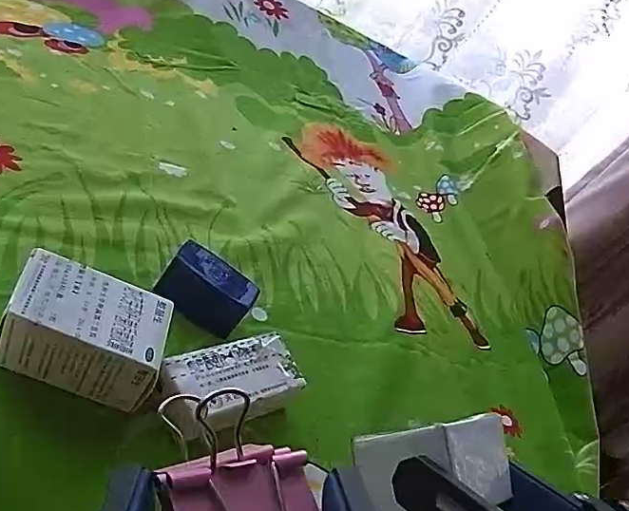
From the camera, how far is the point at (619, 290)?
The camera is 120.4 centimeters from the point at (619, 290).
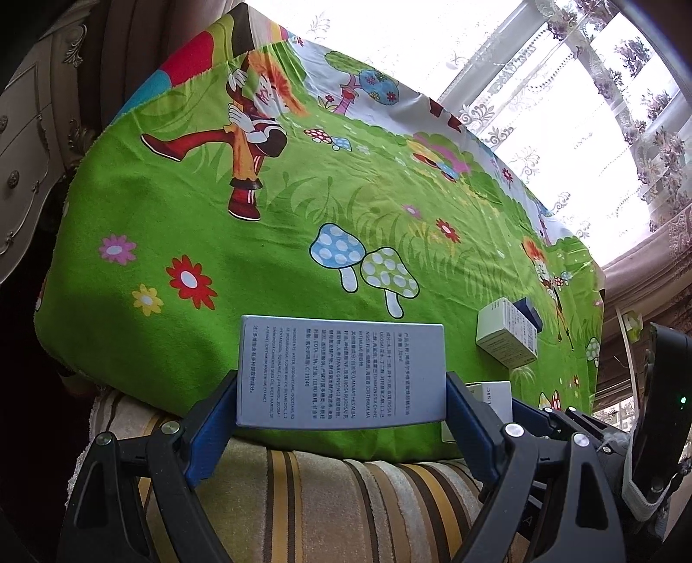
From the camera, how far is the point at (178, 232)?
The camera is 14.0 centimeters from the point at (178, 232).
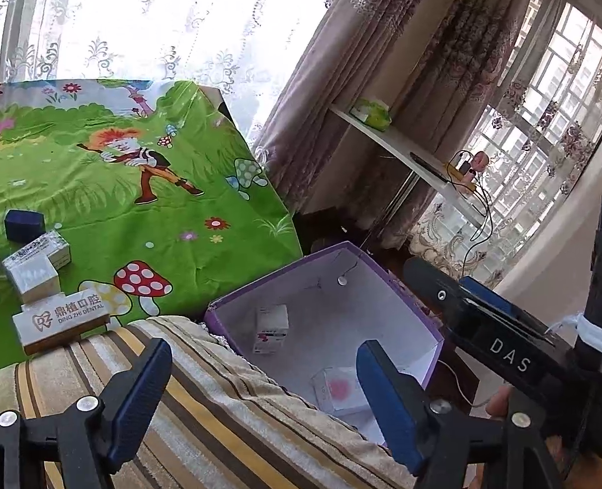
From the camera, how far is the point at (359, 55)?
The camera is 93.9 centimeters from the point at (359, 55).
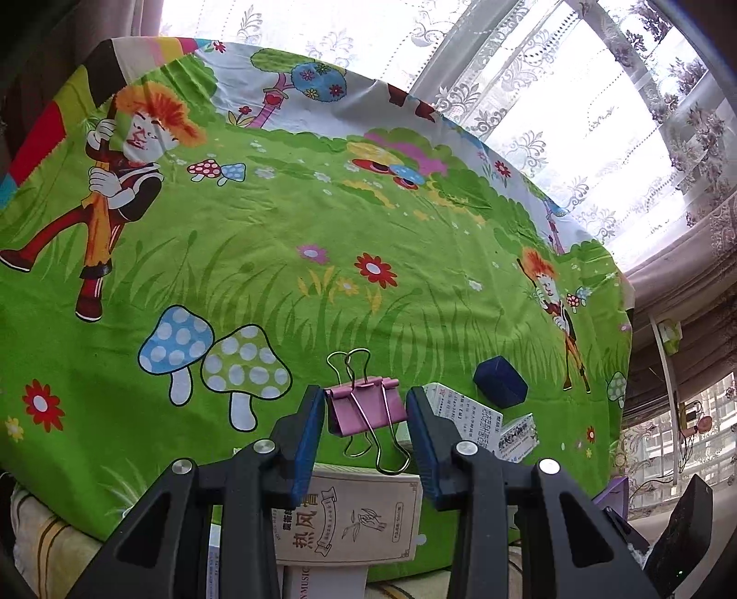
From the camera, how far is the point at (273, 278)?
The camera is 20.5 centimeters from the point at (273, 278).
